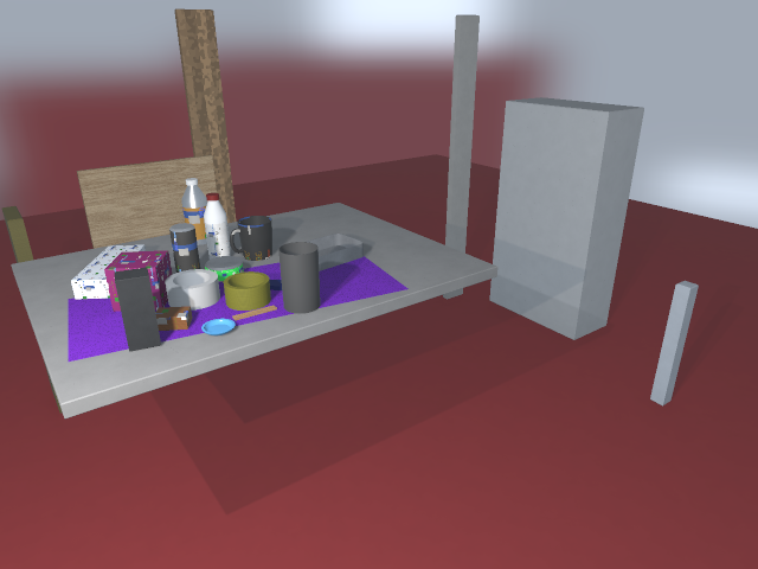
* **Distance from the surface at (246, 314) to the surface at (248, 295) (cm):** 4 centimetres
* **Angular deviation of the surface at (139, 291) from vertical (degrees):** 0°
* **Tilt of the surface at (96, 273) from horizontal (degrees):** 0°
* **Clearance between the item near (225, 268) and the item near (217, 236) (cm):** 5 centimetres
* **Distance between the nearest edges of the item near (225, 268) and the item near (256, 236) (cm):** 5 centimetres
